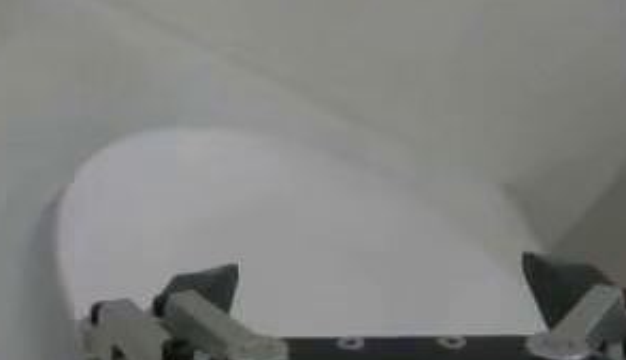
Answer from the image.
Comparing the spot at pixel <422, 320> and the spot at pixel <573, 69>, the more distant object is the spot at pixel <573, 69>.
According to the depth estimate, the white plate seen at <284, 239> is 44.0 centimeters from the camera.
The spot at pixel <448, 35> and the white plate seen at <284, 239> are 35.3 centimeters apart.
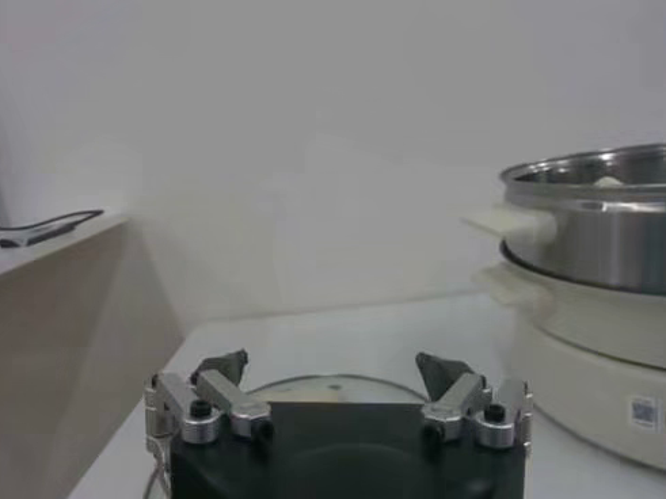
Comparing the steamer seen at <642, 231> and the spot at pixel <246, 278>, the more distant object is the spot at pixel <246, 278>.
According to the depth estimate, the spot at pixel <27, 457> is 82.3 centimeters from the camera.
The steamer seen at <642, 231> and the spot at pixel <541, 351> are 14.3 centimeters apart.
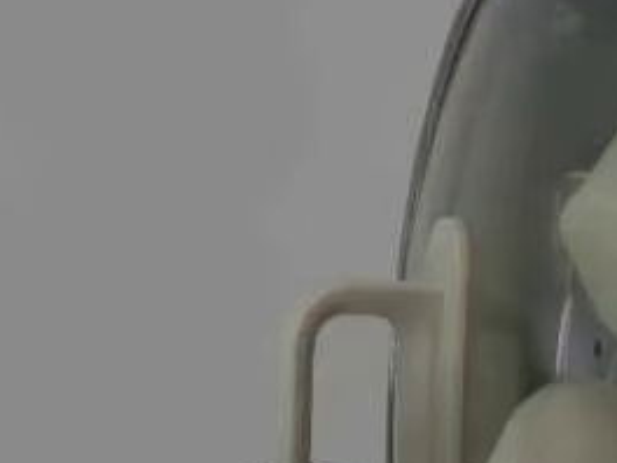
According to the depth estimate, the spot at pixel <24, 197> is 50.0 centimeters from the camera.
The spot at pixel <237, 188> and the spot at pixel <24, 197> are 14.1 centimeters apart.
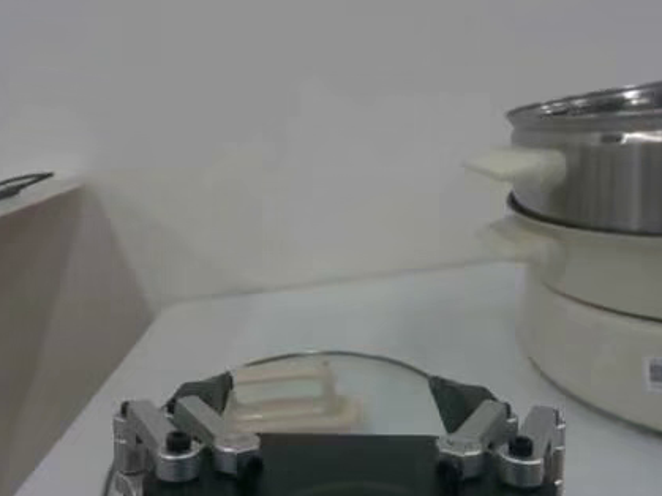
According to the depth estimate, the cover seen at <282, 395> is 40.4 centimeters from the camera.
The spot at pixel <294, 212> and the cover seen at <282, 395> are 35.8 centimeters apart.
